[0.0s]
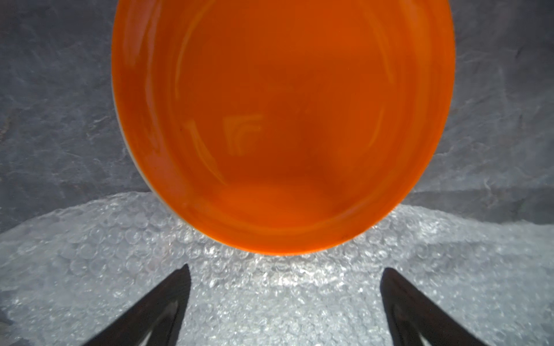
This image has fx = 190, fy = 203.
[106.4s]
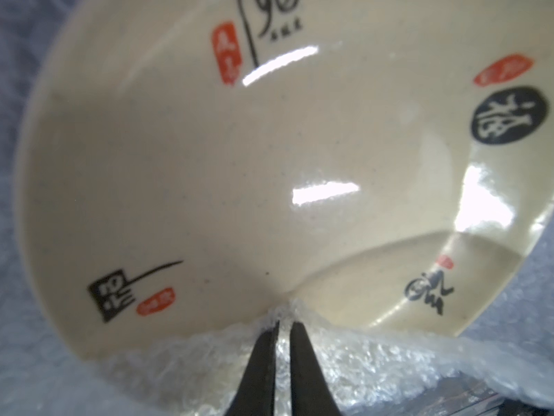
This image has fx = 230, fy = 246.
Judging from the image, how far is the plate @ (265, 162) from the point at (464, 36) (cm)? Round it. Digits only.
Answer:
7
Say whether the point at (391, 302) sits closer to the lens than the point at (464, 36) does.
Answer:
Nope
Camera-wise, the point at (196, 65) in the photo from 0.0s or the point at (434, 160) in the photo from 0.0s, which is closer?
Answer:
point at (196, 65) in the photo from 0.0s
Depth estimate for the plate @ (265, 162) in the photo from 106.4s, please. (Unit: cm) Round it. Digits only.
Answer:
7
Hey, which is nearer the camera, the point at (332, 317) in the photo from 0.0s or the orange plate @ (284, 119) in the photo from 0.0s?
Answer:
orange plate @ (284, 119) in the photo from 0.0s
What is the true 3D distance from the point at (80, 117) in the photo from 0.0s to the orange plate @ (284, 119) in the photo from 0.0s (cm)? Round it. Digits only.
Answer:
12
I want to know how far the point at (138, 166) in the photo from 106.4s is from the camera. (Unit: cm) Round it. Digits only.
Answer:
6
